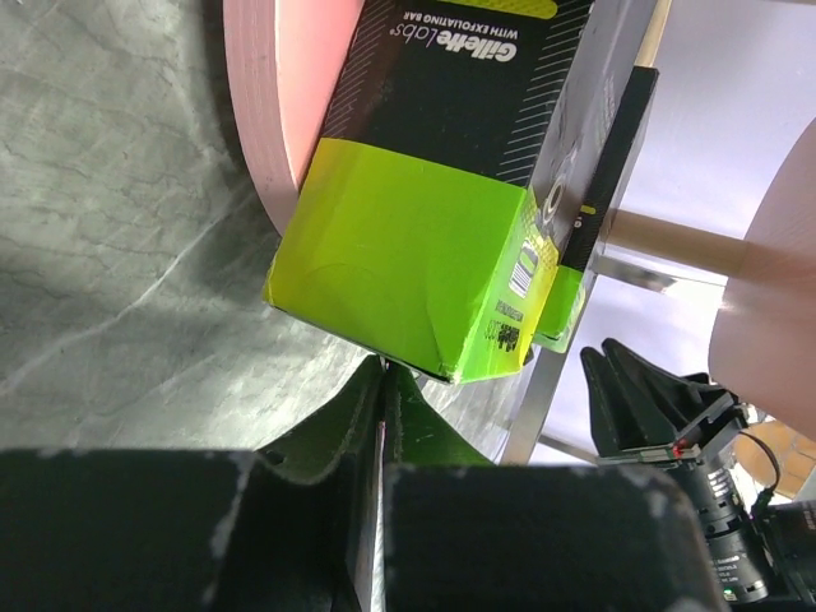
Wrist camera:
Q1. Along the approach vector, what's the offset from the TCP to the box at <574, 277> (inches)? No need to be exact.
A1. 5in.

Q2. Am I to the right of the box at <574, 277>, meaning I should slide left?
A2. No.

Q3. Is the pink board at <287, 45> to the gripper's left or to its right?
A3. Left.

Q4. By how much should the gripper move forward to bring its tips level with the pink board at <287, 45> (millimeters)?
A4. 33mm.

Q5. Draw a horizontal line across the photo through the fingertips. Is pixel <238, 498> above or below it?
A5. Below.

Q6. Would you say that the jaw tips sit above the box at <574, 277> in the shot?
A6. No.

